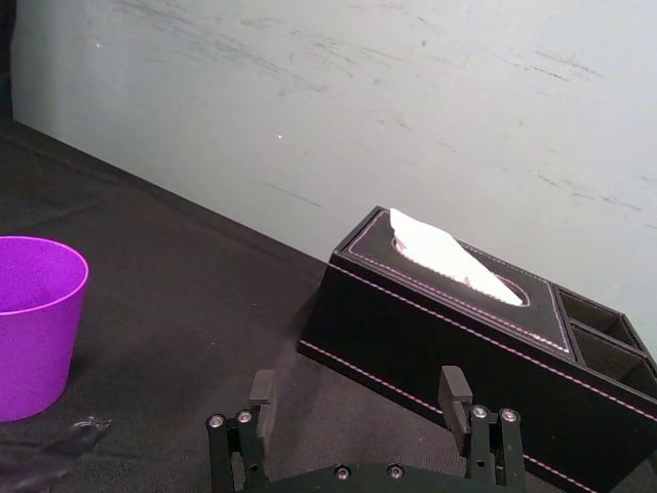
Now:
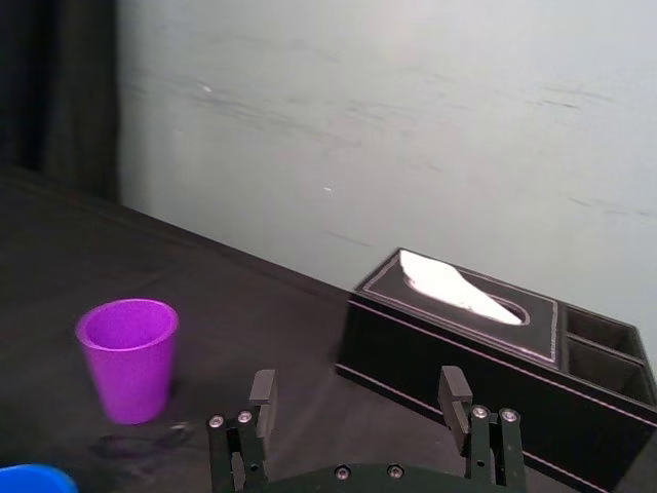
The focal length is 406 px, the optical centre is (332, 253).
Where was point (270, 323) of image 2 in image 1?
[213, 284]
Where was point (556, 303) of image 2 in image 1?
[548, 284]
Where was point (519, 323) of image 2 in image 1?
[521, 304]
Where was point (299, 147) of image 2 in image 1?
[250, 82]
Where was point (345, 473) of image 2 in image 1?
on the gripper
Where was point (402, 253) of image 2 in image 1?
[392, 212]
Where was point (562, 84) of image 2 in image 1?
[553, 50]
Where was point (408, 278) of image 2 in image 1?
[397, 242]
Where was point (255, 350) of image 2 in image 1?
[194, 318]
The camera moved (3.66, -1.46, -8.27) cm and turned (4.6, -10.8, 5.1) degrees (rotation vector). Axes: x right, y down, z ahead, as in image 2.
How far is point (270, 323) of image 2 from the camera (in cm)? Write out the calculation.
In image 1: (213, 284)
Lens distortion: small
Without the rotation = (213, 284) rotated by (-4.6, 10.8, -5.1) degrees = (296, 322)
Disparity in x = 296 - 270 = 26 px
Pixels from centre = 296 - 332 = -36 px
Depth = (focal length * move right - pixels from centre * move ahead) / disparity = (406 * 3.66 - (-36) * (-8.27)) / 26 = (1485.96 - 297.72) / 26 = 1188.24 / 26 = 45.7 cm
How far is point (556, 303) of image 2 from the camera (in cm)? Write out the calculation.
In image 1: (548, 284)
Lens distortion: small
Without the rotation = (548, 284) rotated by (-4.6, 10.8, -5.1) degrees = (665, 298)
Disparity in x = 665 - 556 = 109 px
Pixels from centre = 665 - 332 = 333 px
Depth = (focal length * move right - pixels from centre * move ahead) / disparity = (406 * 3.66 - 333 * (-8.27)) / 109 = (1485.96 - (-2753.91)) / 109 = 4239.87 / 109 = 38.9 cm
